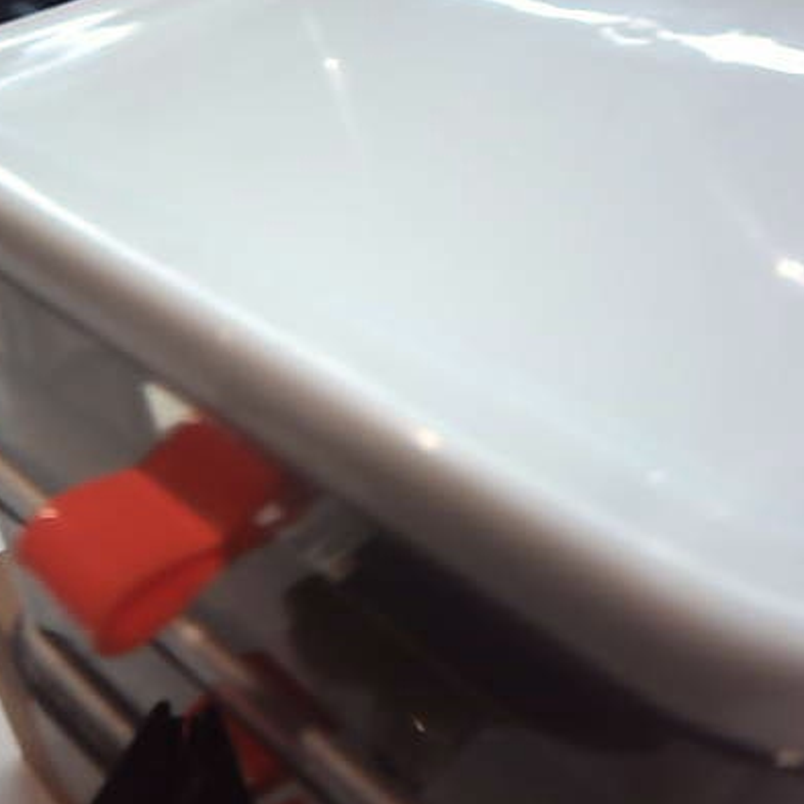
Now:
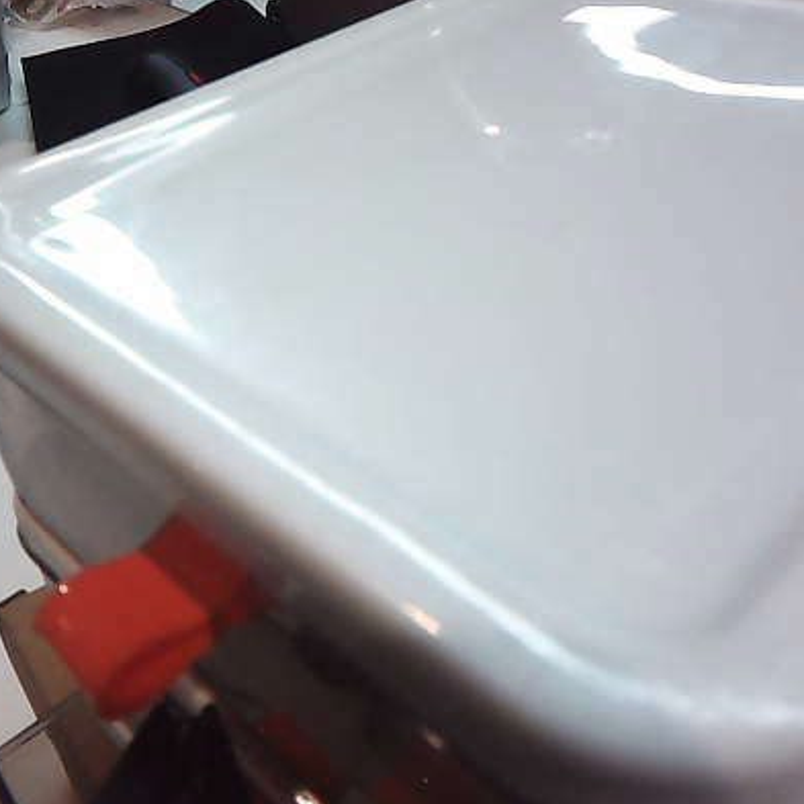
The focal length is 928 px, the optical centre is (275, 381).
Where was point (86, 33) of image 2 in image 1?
out of view
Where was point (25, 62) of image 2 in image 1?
out of view
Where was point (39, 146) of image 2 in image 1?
out of view
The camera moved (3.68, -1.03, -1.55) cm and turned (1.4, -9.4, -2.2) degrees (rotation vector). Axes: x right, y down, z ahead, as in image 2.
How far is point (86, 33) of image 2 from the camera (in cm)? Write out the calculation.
In image 1: out of view, so can't triangulate
Depth: about 107.8 cm
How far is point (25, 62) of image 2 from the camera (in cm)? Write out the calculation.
In image 1: out of view, so can't triangulate
Depth: about 95.7 cm
